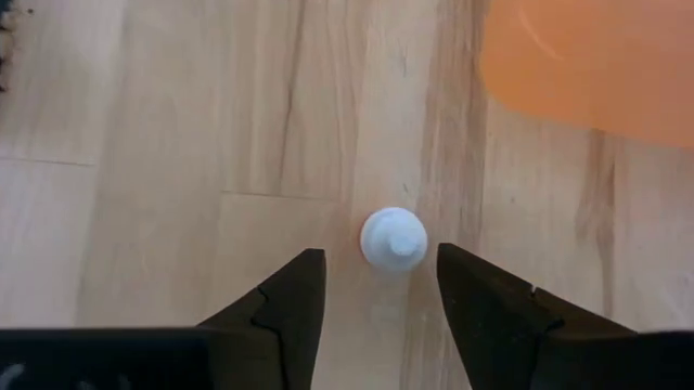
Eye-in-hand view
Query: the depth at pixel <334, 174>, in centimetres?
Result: 12.4 centimetres.
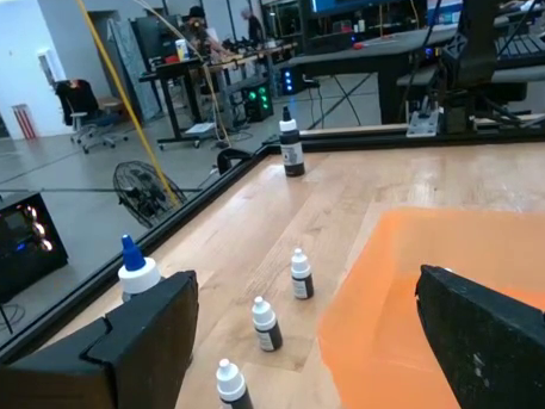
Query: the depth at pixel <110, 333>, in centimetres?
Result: 6.7 centimetres.
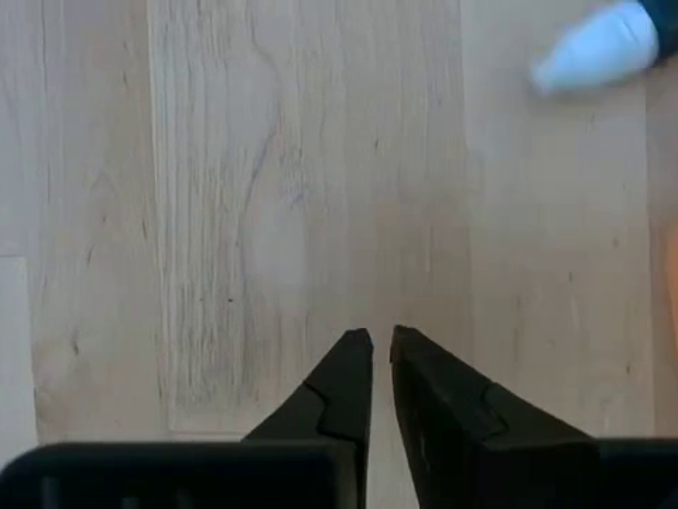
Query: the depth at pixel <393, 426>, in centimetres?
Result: 12.8 centimetres.
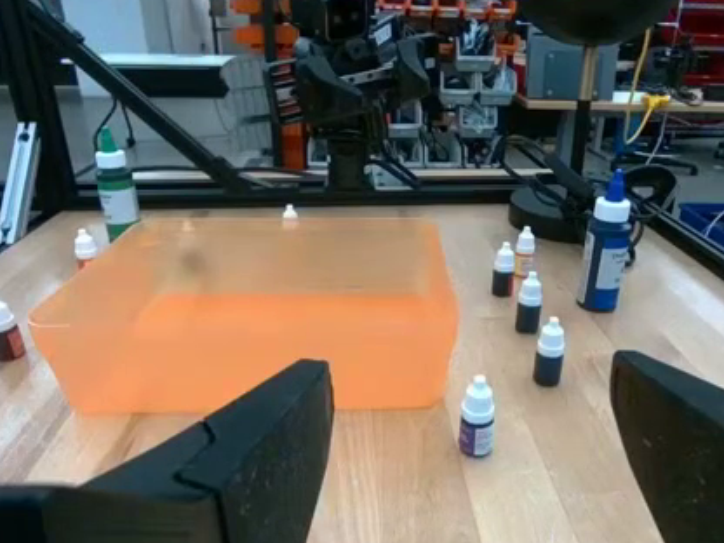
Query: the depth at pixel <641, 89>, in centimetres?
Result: 221.0 centimetres.
